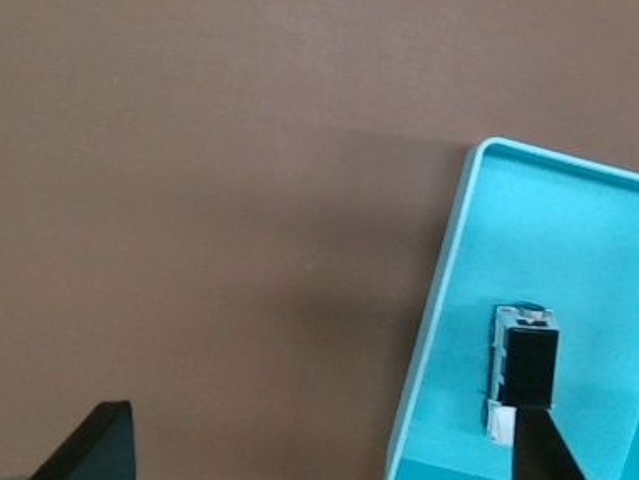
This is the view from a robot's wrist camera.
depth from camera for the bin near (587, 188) 55.4 centimetres
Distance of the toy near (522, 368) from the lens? 53.3 centimetres
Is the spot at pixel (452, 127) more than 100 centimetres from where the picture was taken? no
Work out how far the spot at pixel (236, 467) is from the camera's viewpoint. 63.3 centimetres
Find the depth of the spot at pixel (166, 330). 61.3 centimetres
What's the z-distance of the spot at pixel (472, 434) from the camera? 60.7 centimetres
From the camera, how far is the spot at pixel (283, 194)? 58.0 centimetres
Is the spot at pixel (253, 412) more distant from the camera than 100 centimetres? no
